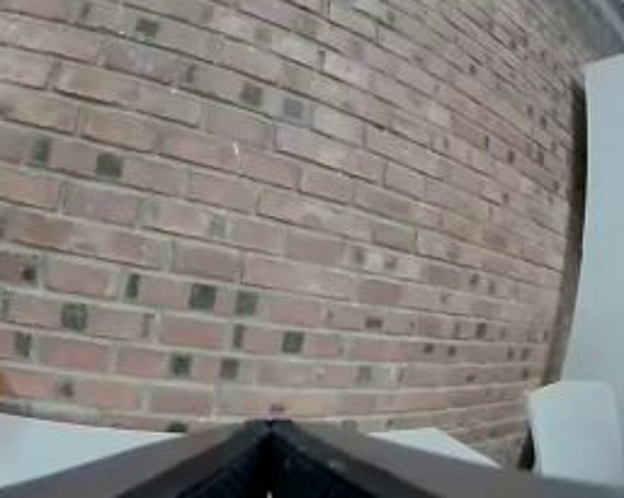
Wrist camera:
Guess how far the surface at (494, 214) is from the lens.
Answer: That's 92.1 centimeters.
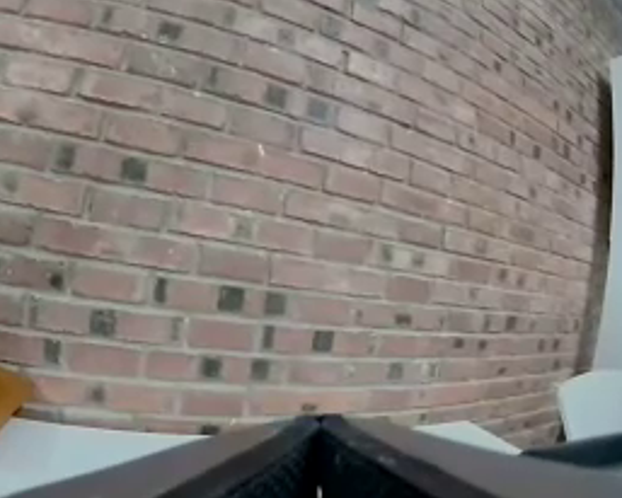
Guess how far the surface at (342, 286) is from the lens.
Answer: That's 66.5 centimeters.
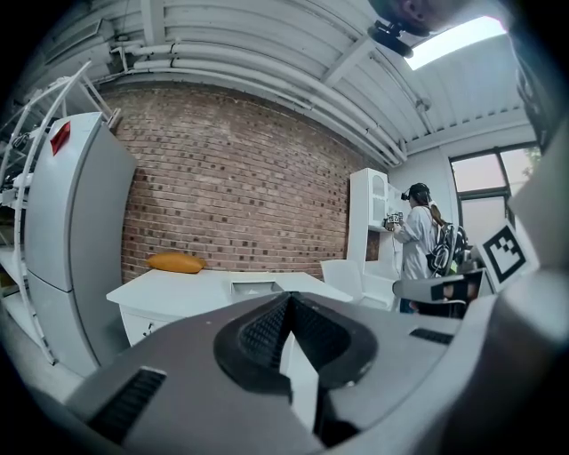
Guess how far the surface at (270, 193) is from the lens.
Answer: That's 116.9 centimeters.
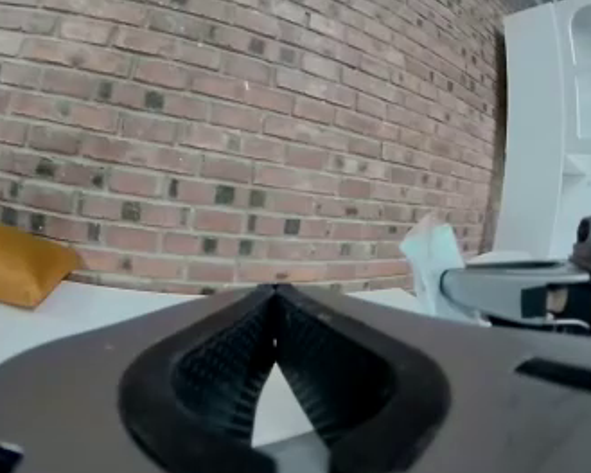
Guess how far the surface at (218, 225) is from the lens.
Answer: That's 59.5 centimeters.
